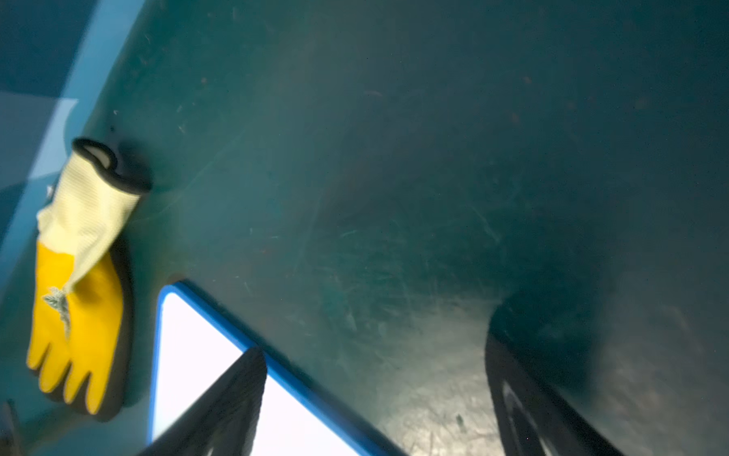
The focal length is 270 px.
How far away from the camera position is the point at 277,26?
0.409 feet

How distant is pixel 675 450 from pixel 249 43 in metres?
0.215

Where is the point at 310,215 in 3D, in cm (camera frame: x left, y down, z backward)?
(2.6, -0.6, -13.1)

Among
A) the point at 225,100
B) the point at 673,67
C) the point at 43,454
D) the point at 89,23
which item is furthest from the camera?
the point at 43,454

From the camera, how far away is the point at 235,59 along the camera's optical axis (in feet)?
0.459

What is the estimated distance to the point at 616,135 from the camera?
7.6cm

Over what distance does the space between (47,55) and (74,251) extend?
0.127m

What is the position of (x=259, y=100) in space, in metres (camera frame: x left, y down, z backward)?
(0.053, -0.060, -0.136)

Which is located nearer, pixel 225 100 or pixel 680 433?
pixel 680 433

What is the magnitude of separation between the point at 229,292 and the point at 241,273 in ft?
0.057

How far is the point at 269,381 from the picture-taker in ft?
0.515

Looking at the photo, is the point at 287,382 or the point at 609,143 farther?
the point at 287,382

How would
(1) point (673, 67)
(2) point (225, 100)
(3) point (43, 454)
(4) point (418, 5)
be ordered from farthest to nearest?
(3) point (43, 454)
(2) point (225, 100)
(4) point (418, 5)
(1) point (673, 67)

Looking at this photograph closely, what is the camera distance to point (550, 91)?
0.266 feet

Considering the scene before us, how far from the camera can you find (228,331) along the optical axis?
168 millimetres

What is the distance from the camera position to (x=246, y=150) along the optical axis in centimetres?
14.5

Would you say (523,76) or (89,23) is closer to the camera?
(523,76)

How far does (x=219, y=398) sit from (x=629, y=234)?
0.398 ft

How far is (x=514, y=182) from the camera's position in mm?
90

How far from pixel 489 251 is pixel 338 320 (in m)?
0.075

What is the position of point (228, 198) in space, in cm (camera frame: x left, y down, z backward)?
(7.8, -1.6, -15.7)

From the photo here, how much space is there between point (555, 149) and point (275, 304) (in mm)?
141

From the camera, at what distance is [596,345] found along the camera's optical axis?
0.283 feet
